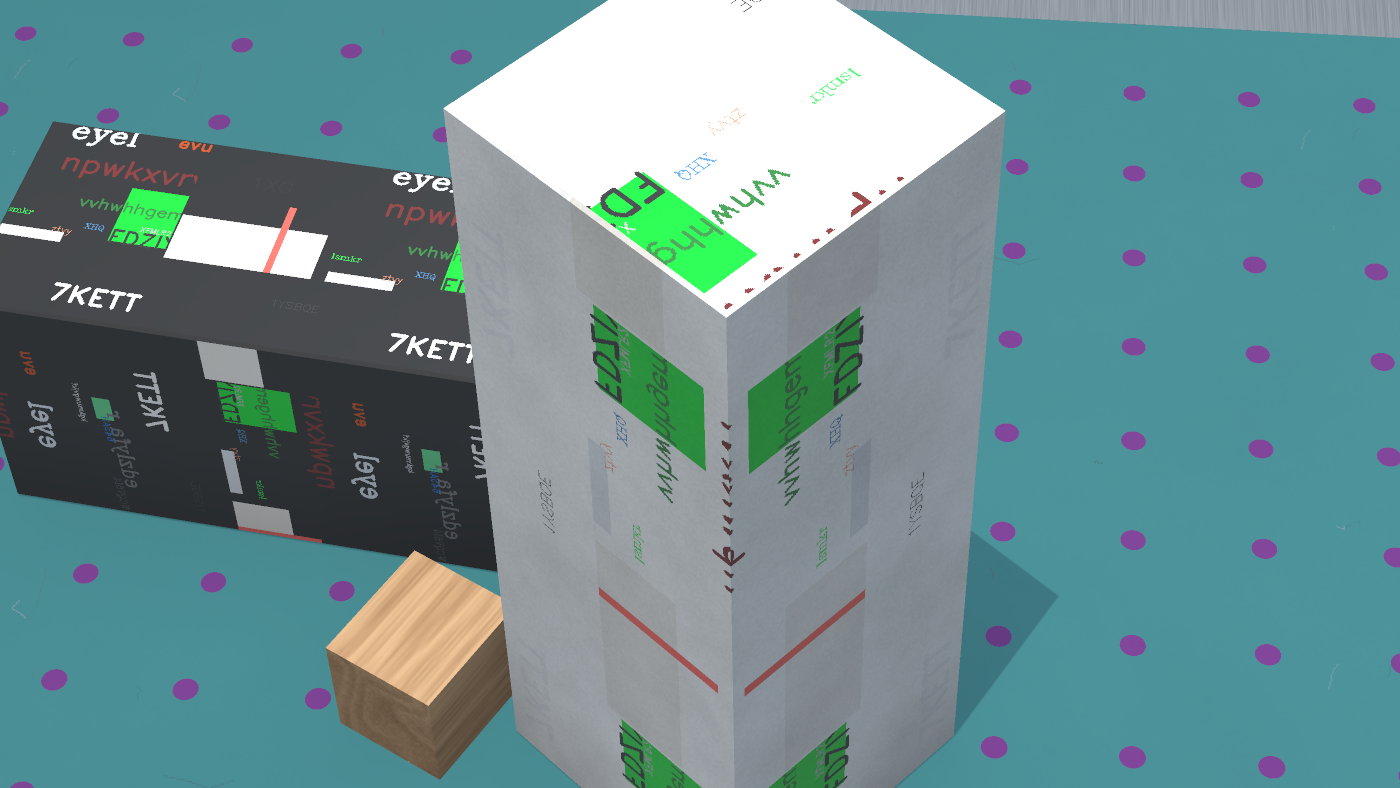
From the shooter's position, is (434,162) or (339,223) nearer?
(339,223)

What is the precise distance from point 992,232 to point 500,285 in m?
0.097

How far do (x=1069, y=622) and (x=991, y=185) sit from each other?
196mm

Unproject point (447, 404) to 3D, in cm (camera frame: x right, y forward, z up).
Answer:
(-6.0, 68.9, -0.2)

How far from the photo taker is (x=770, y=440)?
549mm

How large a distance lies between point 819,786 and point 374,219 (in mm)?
179

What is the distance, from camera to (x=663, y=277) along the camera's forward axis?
52.1 cm

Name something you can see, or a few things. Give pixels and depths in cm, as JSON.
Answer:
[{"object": "box", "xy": [242, 344], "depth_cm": 69.0}]

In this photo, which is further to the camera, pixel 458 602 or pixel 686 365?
pixel 458 602

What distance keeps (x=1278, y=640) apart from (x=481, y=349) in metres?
0.234

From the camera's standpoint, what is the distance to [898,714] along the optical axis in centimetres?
66.9

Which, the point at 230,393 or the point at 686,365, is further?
the point at 230,393

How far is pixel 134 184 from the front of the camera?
0.725m

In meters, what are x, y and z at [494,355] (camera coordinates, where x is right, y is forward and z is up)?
(-0.042, 0.593, 0.008)

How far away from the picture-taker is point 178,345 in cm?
69.4

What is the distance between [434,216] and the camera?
716 mm

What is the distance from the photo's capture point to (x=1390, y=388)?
2.530 ft

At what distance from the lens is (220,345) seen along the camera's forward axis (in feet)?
2.267
